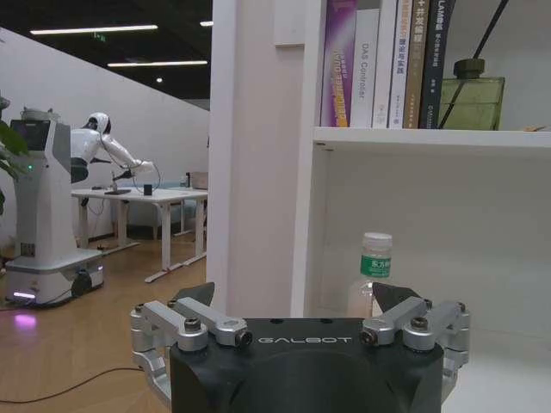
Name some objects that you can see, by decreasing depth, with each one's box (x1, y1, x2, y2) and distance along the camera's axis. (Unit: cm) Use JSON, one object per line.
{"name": "black cup", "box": [144, 184, 152, 196], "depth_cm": 311.3}
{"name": "white mobile robot", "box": [6, 109, 154, 305], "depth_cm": 229.2}
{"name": "green glass bottle", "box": [439, 59, 505, 130], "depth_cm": 49.5}
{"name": "purple book", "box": [320, 0, 357, 127], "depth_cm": 49.1}
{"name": "white book", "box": [350, 9, 380, 128], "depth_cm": 47.0}
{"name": "clear plastic bottle", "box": [347, 232, 393, 318], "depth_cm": 46.2}
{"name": "white book", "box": [372, 0, 398, 128], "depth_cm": 45.7}
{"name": "black book", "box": [419, 0, 455, 129], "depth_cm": 45.6}
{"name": "white book", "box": [388, 0, 413, 129], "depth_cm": 45.3}
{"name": "brown book", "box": [404, 0, 430, 129], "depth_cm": 44.7}

